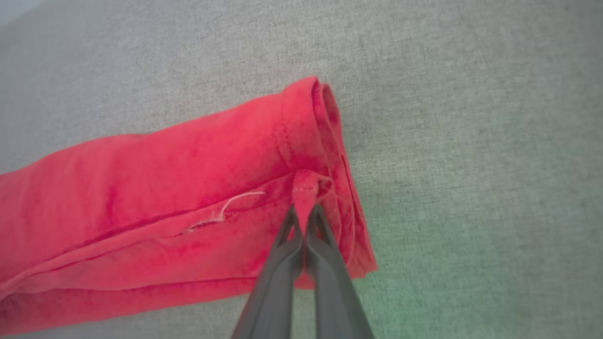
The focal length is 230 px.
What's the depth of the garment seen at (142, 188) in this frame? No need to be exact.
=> 0.12 m
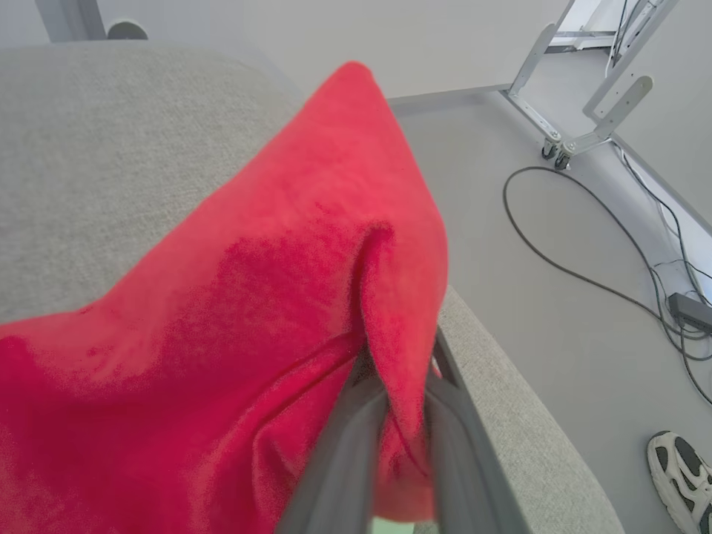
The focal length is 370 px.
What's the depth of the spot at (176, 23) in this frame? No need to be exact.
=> 0.45 m
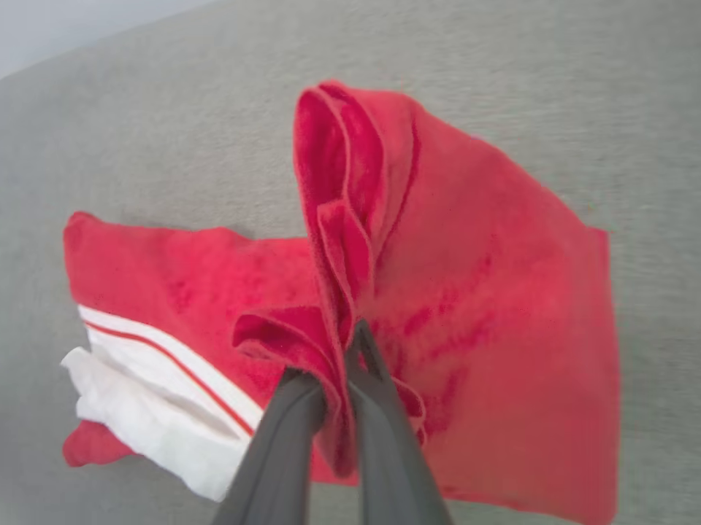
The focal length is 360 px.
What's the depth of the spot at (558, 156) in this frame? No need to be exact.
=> 0.18 m
